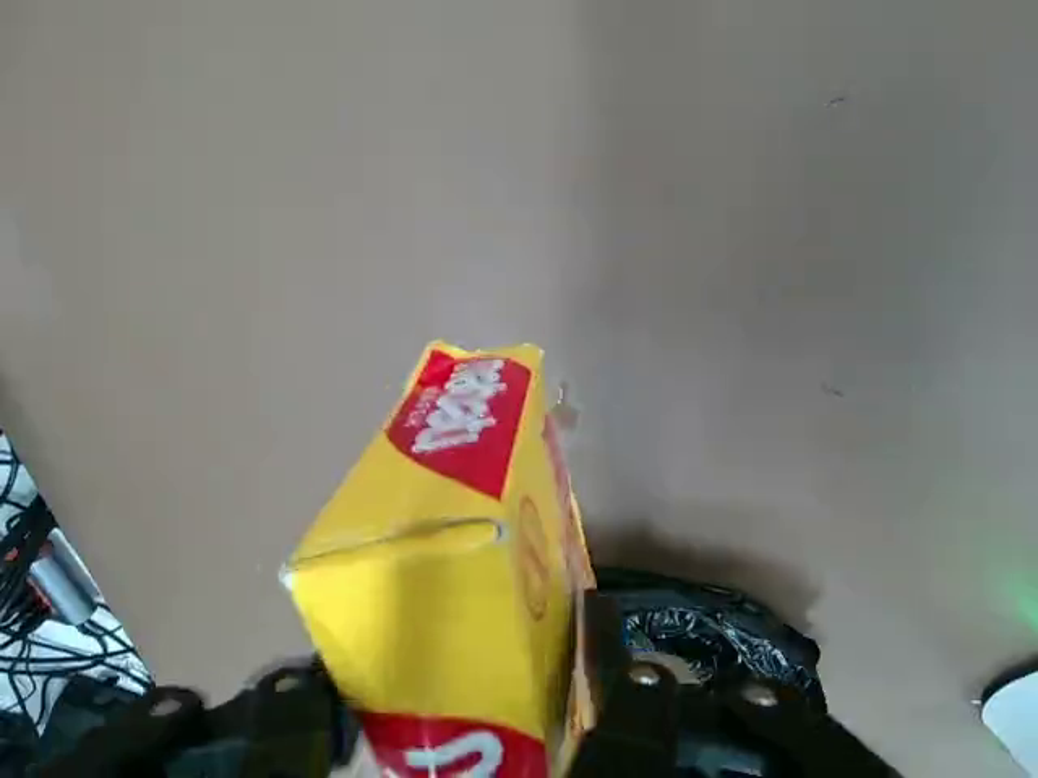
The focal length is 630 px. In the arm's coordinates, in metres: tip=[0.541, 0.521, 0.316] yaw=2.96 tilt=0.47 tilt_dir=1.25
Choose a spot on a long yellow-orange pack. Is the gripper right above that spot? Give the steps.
Long yellow-orange pack: at (438, 576)
Spot straight below the gripper: (538, 217)
Error right in the picture ≈ -0.002 m
Error up in the picture ≈ 0.053 m, ignoring height (the point only appears below the landing spot because of the viewpoint)
Picture right, in the arm's axes = (cos(yaw), sin(yaw)) = (cos(2.96), sin(2.96)) = (-0.984, 0.181)
Picture up, in the arm's axes = (-sin(yaw), cos(yaw)) = (-0.181, -0.984)
Move = error right · picture right + error up · picture up = -0.002 · (-0.984, 0.181) + 0.053 · (-0.181, -0.984) = (-0.008, -0.053) m
Target = tip + move = (0.541, 0.521) + (-0.008, -0.053) = (0.533, 0.468) m
Distance to move = √((-0.008)² + (-0.053)²) = 0.054 m
Lined up (within 0.02 m)? 0.054 ≥ 0.02, so no
